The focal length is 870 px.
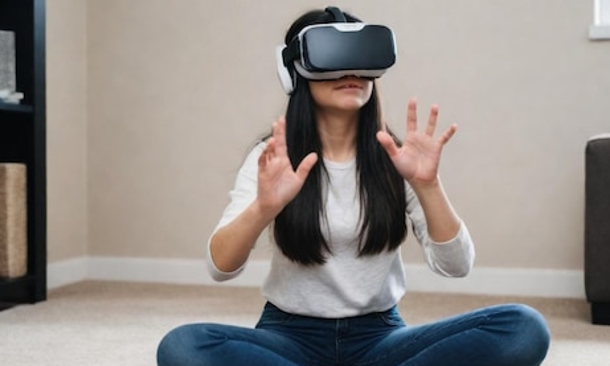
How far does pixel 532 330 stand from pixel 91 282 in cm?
232

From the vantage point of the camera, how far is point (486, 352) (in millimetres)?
1455

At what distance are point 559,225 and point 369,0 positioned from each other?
1.09m

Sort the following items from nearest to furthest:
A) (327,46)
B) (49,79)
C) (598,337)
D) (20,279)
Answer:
(327,46), (598,337), (20,279), (49,79)

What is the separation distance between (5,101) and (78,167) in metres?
0.79

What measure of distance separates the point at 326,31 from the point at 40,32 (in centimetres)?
171

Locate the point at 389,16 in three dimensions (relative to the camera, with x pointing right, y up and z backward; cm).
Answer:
(32, 62, -326)

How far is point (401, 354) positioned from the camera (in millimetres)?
1551

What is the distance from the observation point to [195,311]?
282cm

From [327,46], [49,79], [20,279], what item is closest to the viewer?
[327,46]

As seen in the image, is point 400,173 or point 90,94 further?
point 90,94

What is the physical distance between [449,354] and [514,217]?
1785 millimetres

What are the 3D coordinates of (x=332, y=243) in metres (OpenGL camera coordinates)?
(0.05, -0.11, -1.57)

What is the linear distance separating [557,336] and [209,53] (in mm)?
1787

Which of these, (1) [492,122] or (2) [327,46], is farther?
(1) [492,122]

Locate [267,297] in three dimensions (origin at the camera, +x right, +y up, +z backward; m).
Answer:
(-0.07, -0.22, -1.66)

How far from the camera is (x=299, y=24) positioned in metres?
1.57

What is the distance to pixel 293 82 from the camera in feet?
5.19

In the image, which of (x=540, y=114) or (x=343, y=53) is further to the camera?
(x=540, y=114)

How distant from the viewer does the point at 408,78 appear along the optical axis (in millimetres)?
3253

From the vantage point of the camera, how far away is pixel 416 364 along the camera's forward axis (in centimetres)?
148

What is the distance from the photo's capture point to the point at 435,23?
3219 mm

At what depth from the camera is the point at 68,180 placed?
11.4 feet
